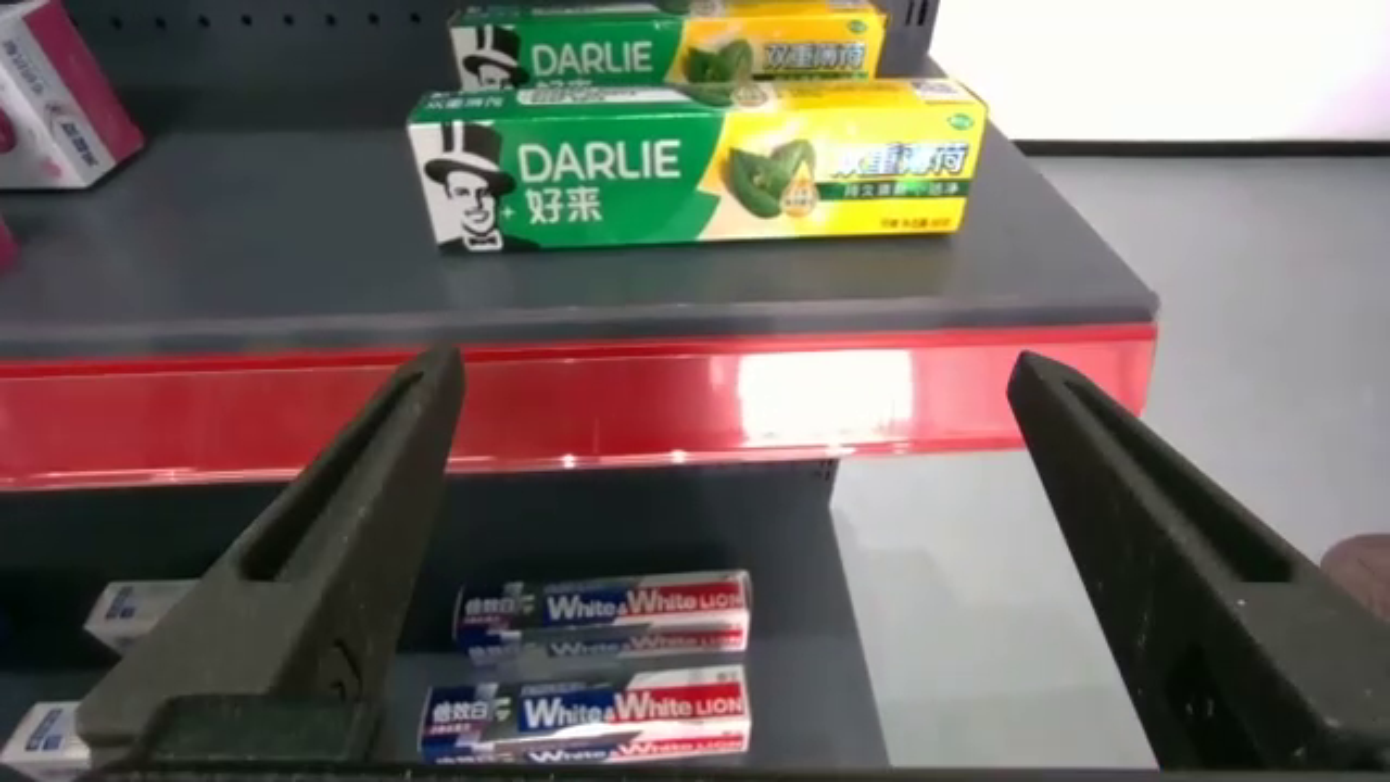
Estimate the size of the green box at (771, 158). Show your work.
Real span ≈ 18.9 cm
Edge pixels: (419, 173), (977, 150)
Apparent span = √((977 − 419)² + (173 − 150)²) = 558 px
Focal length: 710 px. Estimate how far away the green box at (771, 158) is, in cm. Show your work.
Depth = focal length × real span ÷ apparent span = 710 × 18.9 ÷ 558 = 24.0 cm
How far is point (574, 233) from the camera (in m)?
0.250
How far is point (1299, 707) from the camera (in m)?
0.063
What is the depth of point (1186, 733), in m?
0.079
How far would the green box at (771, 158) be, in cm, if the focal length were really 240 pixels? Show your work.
Depth = focal length × real span ÷ apparent span = 240 × 18.9 ÷ 558 = 8.1 cm
